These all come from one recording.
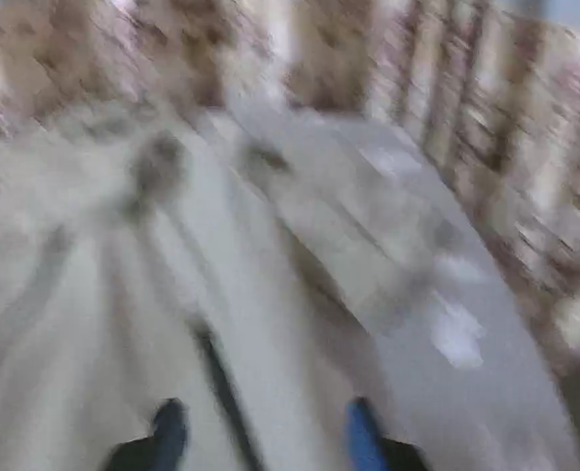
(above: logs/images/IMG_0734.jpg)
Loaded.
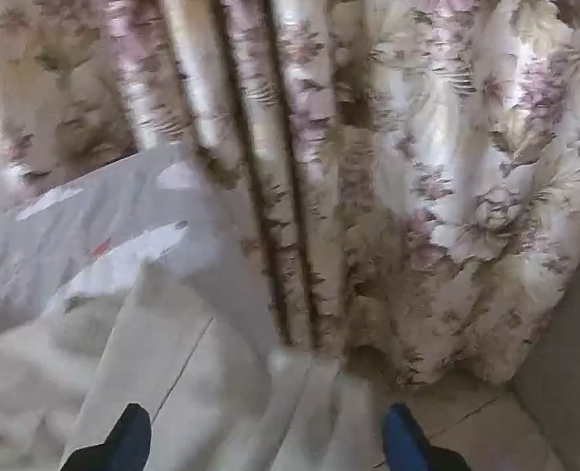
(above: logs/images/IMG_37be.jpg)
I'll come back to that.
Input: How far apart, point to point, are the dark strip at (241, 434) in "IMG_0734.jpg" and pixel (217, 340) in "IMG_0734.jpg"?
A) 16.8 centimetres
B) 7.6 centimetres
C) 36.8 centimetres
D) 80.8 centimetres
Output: B)
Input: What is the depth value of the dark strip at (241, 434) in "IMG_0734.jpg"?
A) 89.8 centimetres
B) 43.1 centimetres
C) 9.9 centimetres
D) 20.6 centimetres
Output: D)
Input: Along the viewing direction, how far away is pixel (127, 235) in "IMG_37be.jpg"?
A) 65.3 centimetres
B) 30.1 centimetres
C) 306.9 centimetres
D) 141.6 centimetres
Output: B)
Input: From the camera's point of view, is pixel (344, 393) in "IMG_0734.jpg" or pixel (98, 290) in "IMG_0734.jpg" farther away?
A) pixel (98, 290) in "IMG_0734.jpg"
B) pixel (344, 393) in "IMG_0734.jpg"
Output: A)
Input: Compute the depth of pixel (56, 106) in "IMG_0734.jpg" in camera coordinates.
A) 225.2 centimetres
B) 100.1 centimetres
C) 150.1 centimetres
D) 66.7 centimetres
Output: D)
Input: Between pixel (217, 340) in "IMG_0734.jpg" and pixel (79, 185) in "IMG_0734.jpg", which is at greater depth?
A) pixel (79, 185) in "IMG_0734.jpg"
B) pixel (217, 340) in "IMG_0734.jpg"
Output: A)
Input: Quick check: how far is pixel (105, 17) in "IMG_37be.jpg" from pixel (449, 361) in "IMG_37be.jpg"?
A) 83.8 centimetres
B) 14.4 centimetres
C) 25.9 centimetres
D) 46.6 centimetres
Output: A)
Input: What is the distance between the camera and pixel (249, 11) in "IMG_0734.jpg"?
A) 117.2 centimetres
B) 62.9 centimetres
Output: B)
